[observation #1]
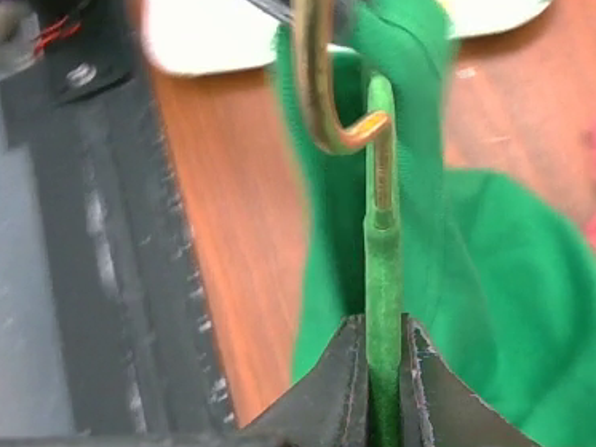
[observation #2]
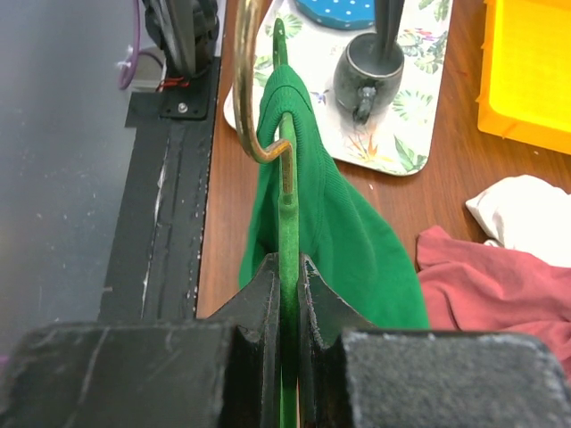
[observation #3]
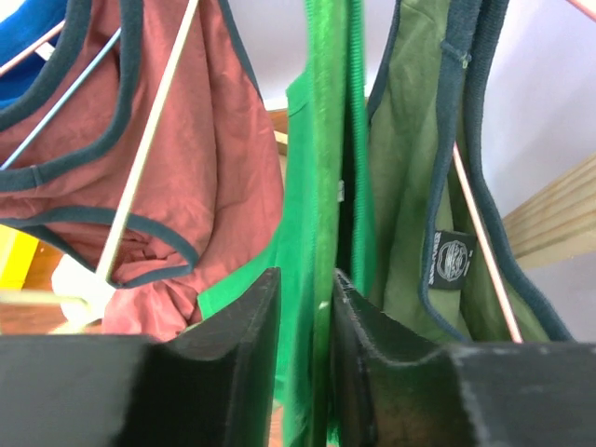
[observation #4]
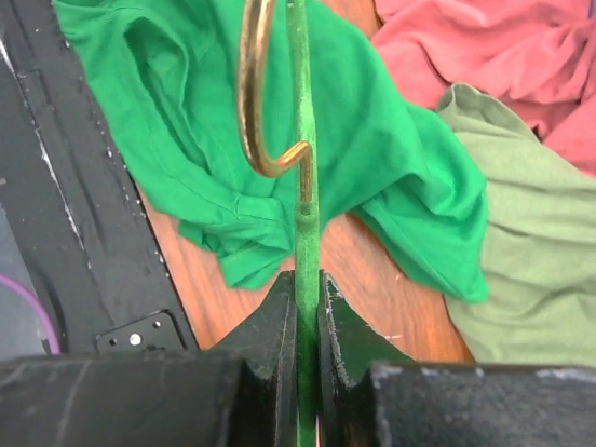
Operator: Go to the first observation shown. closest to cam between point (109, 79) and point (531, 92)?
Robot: point (531, 92)
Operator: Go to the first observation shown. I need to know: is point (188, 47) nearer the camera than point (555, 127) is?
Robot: no
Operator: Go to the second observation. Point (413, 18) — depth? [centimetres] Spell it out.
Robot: sixty-three centimetres
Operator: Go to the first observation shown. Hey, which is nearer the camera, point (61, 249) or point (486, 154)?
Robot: point (486, 154)
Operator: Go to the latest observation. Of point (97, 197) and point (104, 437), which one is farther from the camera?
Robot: point (97, 197)
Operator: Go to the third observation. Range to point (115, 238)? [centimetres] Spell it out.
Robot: forty centimetres
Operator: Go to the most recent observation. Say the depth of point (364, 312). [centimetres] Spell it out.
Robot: forty-two centimetres
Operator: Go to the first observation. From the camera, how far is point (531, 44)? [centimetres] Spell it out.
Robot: forty-two centimetres
